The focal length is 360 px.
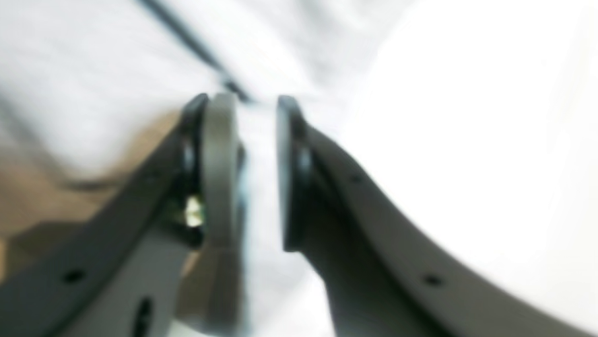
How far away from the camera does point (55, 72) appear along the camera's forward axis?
0.440 ft

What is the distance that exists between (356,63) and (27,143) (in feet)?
0.488

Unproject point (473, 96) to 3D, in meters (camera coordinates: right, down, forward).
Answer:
(0.091, -0.039, 0.204)

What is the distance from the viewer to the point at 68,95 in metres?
0.135

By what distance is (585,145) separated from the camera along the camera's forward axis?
0.764ft

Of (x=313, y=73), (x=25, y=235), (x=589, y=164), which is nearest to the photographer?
(x=25, y=235)

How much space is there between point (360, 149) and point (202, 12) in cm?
9.6

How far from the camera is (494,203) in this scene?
0.209m

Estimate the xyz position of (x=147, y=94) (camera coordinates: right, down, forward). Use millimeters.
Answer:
(-63, -31, 143)

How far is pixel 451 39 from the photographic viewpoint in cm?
19.8

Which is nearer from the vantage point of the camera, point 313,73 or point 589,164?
point 313,73

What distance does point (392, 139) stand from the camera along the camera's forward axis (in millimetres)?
185

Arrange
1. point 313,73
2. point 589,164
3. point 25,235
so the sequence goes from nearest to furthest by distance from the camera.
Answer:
point 25,235 → point 313,73 → point 589,164

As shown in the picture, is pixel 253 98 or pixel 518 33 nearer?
pixel 253 98

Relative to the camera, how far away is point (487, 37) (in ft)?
0.679

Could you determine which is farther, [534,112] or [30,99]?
[534,112]

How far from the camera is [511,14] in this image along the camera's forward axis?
0.213 metres

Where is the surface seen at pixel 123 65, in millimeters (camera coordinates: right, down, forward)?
(-74, -43, 142)

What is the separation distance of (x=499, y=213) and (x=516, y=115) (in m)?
0.054

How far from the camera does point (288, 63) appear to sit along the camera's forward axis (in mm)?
164

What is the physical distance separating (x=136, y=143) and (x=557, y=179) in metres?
0.228

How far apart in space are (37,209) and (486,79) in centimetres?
22.5

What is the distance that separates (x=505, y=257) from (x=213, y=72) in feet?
0.593
